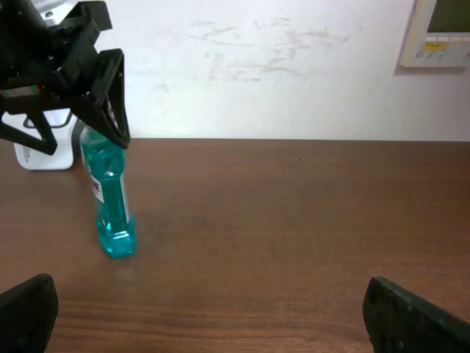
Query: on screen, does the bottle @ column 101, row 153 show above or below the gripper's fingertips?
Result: above
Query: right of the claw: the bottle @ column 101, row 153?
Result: no
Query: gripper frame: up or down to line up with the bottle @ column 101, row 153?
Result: down
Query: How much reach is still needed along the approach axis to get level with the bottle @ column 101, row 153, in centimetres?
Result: 19.0 cm
